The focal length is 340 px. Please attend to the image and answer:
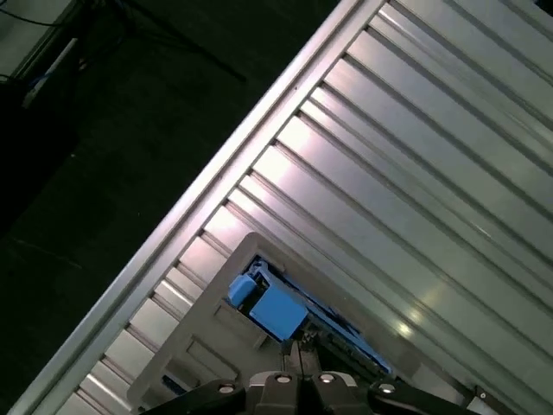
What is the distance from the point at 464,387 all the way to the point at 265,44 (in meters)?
1.075

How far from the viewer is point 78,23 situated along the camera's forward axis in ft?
3.322

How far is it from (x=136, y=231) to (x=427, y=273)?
37.52 inches

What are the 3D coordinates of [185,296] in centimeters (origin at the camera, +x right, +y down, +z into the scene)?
(-9.1, 8.5, 34.0)

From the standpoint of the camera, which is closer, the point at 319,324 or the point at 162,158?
the point at 319,324

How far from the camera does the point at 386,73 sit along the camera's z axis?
1.163 ft

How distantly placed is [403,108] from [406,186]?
8.1cm

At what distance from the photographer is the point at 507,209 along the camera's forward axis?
13.82 inches

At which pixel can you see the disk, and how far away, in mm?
(276, 314), 188 mm

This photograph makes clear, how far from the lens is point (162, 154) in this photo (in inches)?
43.21

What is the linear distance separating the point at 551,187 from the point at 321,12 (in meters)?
0.994

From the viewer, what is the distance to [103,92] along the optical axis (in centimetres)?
111.4

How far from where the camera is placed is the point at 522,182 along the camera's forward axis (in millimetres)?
352

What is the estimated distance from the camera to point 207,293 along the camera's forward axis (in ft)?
1.097

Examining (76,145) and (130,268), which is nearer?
(130,268)

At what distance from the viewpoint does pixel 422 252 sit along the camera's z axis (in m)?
0.348

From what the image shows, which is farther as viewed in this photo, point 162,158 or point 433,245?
point 162,158

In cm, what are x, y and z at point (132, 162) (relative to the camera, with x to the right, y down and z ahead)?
(-46.4, -15.9, 110.0)
